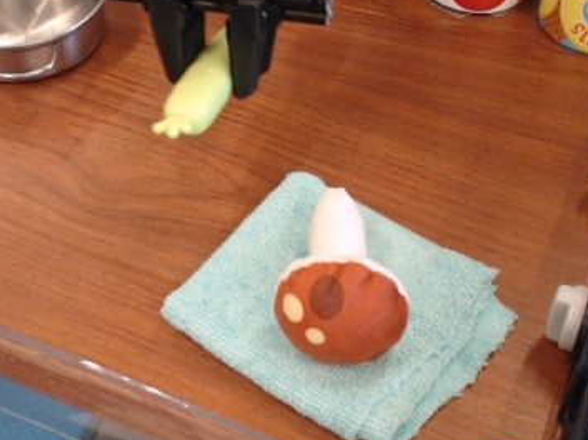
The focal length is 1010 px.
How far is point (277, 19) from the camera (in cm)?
43.6
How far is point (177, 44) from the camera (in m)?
0.442
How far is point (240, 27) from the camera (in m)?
0.428
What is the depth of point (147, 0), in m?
0.443
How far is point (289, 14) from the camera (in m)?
0.429
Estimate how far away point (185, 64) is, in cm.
45.1
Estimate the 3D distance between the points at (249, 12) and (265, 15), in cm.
0.7
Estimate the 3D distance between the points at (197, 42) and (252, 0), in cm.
5.2
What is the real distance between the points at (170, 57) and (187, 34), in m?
0.013
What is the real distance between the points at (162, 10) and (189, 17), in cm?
1.7
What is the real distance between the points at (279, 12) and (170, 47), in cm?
5.1
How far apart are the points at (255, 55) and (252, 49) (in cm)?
0.4
